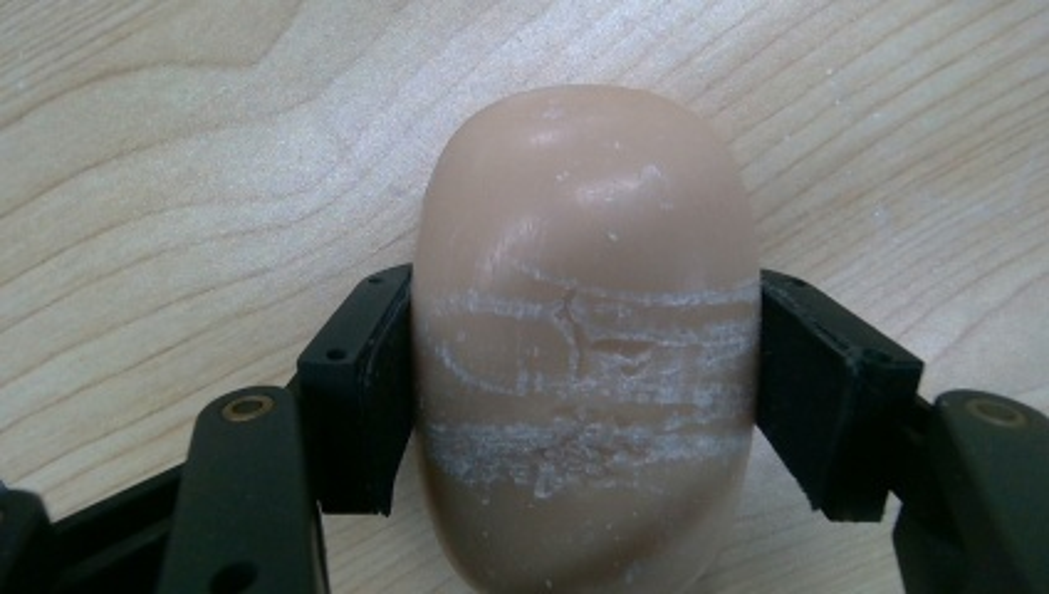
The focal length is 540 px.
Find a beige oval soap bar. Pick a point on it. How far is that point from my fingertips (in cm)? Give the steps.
Where the fingertips would meet: pixel (570, 332), depth ≈ 11.4 cm
Beige oval soap bar: pixel (585, 285), depth ≈ 6.7 cm
Forward = object depth − fingertip depth = 6.7 − 11.4 = -4.7 cm
Right of the fingertips ≈ -0.2 cm
Down from the fingertips ≈ -0.9 cm
Distance = √(forward² + right² + down²) = √((-4.7)² + (-0.2)² + (-0.9)²) = 4.8 cm
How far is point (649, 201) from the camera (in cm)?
6.7
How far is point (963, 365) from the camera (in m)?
0.104
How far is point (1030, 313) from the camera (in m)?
0.102
